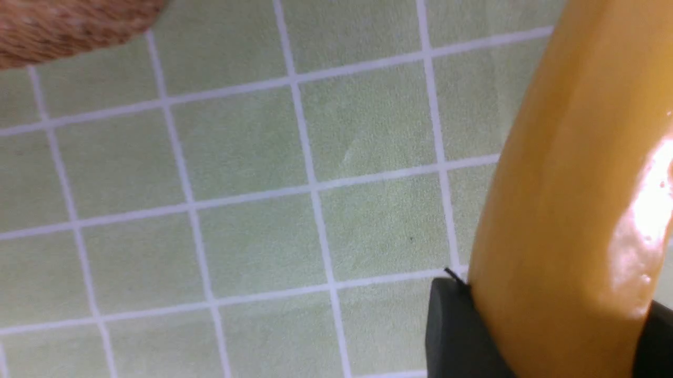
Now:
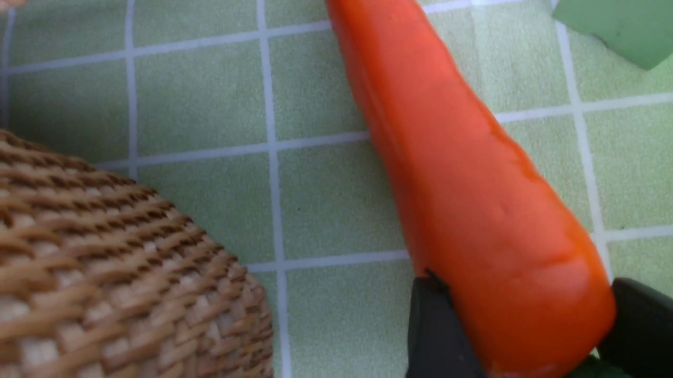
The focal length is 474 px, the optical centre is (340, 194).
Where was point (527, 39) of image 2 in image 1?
out of view
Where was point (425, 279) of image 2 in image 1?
on the gripper
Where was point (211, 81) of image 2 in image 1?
out of view
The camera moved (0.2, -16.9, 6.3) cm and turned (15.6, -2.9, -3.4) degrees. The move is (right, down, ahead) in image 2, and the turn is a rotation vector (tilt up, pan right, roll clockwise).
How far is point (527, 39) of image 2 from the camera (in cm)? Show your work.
Same point in image 1: out of view, so can't triangulate
Depth ≈ 15.2 cm
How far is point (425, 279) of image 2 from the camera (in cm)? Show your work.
Same point in image 1: it moves with the camera, so can't triangulate
Depth ≈ 11.3 cm
